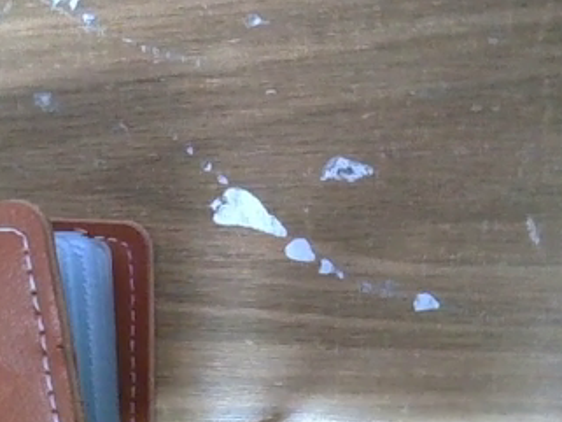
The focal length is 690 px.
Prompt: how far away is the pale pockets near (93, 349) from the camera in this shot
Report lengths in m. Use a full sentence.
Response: Measured from the camera, the pale pockets near (93, 349) is 0.111 m away.

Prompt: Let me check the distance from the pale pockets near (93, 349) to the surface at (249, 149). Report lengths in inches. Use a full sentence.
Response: The pale pockets near (93, 349) and the surface at (249, 149) sit about 1.7 in from each other.

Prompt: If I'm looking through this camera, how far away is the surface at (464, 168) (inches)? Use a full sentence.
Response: The estimated depth of the surface at (464, 168) from the camera is 4.6 in.

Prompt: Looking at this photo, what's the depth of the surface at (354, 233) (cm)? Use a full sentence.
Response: Measured from the camera, the surface at (354, 233) is 12.0 cm away.

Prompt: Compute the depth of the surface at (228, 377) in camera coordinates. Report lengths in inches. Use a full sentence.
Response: The surface at (228, 377) has a depth from the camera of 5.0 in.

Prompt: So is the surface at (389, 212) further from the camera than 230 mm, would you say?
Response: no

